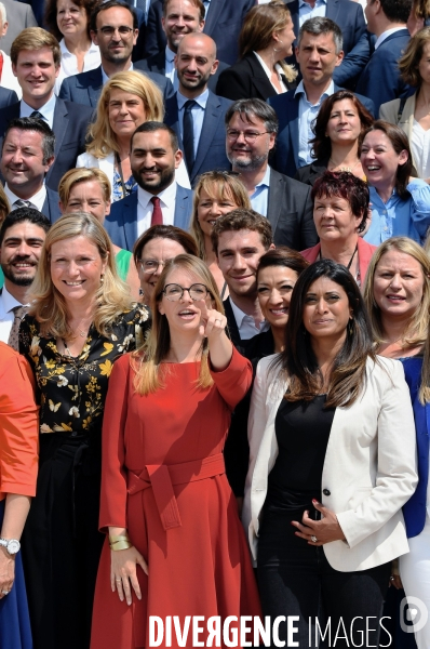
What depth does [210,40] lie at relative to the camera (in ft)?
55.4

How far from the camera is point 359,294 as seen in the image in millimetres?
9555

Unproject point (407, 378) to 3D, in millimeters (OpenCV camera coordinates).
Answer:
(845, 234, 9547)

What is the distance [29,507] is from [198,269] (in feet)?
4.22

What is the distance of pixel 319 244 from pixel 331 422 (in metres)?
3.40

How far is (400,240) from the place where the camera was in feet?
35.3

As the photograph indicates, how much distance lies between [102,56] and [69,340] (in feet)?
27.5

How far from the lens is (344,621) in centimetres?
893

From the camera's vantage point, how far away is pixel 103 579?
934 centimetres

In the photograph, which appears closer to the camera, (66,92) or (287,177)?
(287,177)

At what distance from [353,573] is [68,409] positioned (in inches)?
61.0

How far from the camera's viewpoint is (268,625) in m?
9.08

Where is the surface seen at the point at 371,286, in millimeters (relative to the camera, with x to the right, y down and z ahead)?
(771, -189, 10758)

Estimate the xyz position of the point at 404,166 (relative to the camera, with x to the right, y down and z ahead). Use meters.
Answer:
(1.23, -1.03, 14.13)

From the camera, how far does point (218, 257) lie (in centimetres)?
1154

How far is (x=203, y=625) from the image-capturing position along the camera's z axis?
9.08 m

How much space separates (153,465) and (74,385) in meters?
0.65

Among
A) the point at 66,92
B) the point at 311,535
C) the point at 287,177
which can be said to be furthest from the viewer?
the point at 66,92

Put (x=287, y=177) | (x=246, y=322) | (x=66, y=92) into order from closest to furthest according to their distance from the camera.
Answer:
(x=246, y=322), (x=287, y=177), (x=66, y=92)

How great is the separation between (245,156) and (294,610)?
597 centimetres

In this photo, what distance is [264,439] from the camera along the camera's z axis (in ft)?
30.5

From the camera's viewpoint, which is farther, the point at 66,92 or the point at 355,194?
the point at 66,92

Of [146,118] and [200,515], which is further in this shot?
[146,118]
